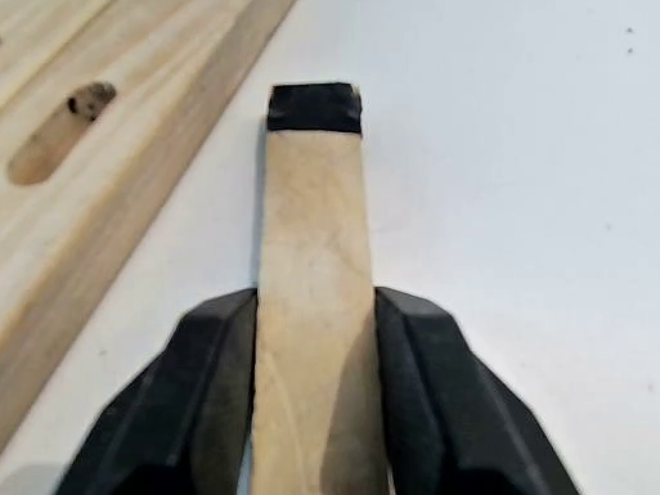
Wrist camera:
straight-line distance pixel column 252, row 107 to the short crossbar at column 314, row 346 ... 8.5 centimetres
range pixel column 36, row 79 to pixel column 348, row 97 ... 8.6 centimetres
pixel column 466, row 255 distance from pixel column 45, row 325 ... 10.0 centimetres
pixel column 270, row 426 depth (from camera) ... 7.5 centimetres
